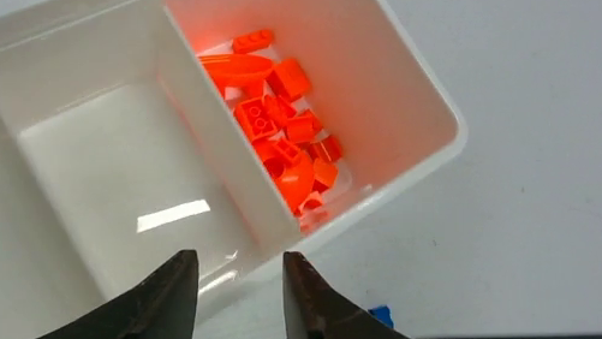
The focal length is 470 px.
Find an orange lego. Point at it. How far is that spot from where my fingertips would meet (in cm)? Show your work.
Where the fingertips would meet: pixel (246, 261), depth ≈ 14.9 cm
Orange lego: pixel (260, 40), depth ≈ 29.9 cm
Forward = object depth - fingertip depth = 29.9 - 14.9 = 15.0 cm
Right of the fingertips ≈ 0.3 cm
Down from the fingertips ≈ -12.4 cm
Distance = √(forward² + right² + down²) = √(15.0² + 0.3² + (-12.4)²) = 19.5 cm
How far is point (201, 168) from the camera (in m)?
0.28
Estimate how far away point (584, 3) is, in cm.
40.8
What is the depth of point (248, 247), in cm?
27.6
